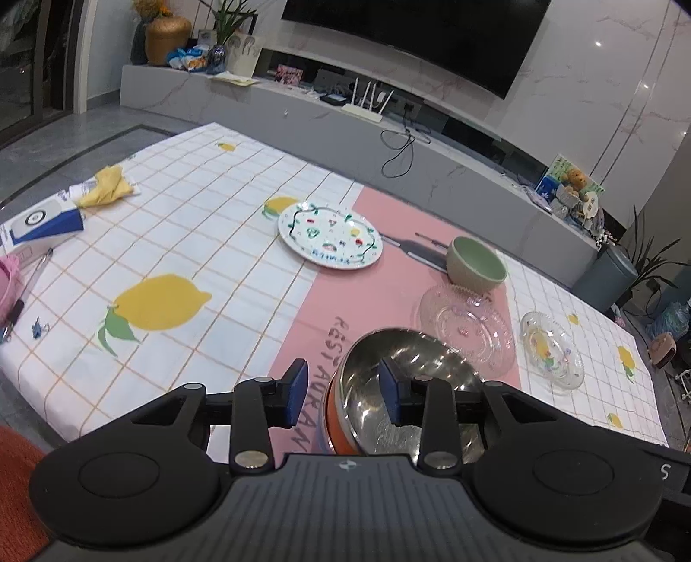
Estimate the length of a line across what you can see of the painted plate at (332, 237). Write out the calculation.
Real size: about 14.4 cm
Edge pixels: (278, 226), (382, 246)
Apparent size = sqrt((382 - 278)^2 + (246 - 226)^2) = 106 px
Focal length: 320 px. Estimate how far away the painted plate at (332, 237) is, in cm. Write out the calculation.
Depth = focal length * real size / apparent size = 320 * 14.4 / 106 = 43.5 cm
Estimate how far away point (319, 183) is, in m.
0.539
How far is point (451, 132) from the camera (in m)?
1.488
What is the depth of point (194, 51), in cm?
134.6
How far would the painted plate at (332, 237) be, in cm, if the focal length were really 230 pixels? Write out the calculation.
Depth = focal length * real size / apparent size = 230 * 14.4 / 106 = 31.2 cm
